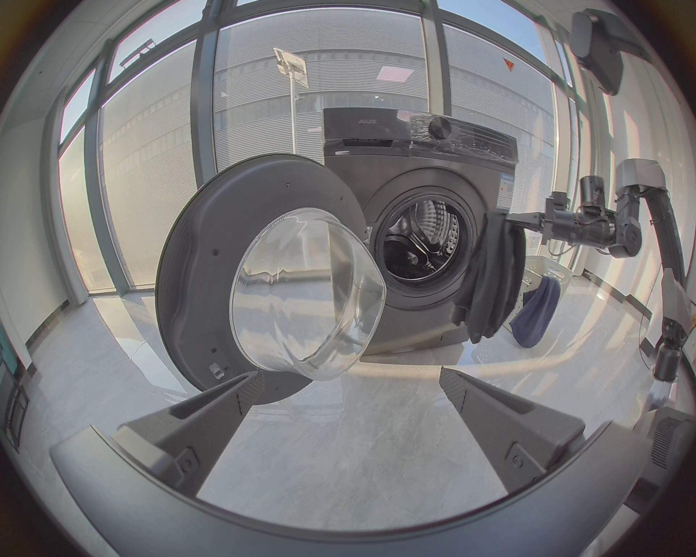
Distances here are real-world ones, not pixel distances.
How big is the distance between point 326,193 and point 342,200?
5.1 centimetres

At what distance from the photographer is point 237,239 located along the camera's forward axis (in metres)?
0.198

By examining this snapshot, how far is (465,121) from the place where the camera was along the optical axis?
358 mm

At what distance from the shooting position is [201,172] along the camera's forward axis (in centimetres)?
85.7

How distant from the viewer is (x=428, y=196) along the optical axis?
45.8cm

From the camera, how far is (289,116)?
90.0 cm

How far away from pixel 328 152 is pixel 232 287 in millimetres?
378

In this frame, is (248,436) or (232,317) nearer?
(232,317)

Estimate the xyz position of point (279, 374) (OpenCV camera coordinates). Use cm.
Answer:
(-12.1, 17.0, 30.1)

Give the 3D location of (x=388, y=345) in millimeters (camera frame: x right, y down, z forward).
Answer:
(160, 265, 715)

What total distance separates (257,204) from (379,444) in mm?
661

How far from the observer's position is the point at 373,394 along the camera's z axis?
0.596 metres

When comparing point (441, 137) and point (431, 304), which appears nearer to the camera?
point (441, 137)

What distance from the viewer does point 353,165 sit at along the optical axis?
417 millimetres

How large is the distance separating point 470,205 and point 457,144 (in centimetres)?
18.1

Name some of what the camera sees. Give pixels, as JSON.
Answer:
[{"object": "blue garment", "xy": [537, 312]}]

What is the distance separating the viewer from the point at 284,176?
0.225m
